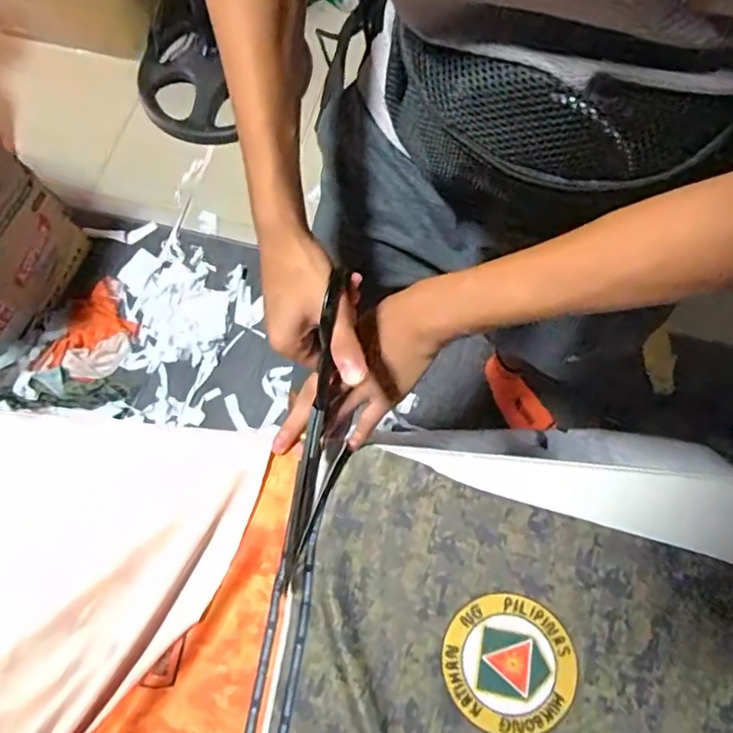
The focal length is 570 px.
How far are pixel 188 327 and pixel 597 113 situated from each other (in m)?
1.156

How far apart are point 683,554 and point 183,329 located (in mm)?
1131

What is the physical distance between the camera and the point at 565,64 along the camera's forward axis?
10.83 inches

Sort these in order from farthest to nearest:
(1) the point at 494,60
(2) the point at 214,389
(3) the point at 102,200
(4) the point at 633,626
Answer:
(3) the point at 102,200 > (2) the point at 214,389 > (4) the point at 633,626 > (1) the point at 494,60

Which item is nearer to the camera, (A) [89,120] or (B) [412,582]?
(B) [412,582]

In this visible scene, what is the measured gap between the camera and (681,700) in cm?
39.4

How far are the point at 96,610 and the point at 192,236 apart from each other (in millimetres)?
1142

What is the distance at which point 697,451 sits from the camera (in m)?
0.943

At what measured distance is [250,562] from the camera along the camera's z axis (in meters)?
0.440

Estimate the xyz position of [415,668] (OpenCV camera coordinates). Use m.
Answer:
(0.036, 0.222, 0.416)

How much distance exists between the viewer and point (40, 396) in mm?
1247

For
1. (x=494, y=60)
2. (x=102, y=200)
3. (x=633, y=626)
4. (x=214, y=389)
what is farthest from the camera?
(x=102, y=200)

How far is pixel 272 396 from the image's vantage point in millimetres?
1267

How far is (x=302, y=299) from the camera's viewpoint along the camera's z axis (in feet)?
1.303

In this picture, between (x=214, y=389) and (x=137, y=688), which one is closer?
(x=137, y=688)

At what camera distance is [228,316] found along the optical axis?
1337 mm

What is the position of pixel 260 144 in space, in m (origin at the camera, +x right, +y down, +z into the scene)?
(-0.068, -0.143, 0.363)

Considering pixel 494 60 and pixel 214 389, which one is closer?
pixel 494 60

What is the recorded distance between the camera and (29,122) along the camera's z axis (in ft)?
5.235

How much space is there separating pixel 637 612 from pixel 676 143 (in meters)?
0.323

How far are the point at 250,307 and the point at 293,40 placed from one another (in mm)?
1013

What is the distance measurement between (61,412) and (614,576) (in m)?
1.190

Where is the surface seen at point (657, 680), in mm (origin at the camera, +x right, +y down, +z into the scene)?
(206, 223, 401)
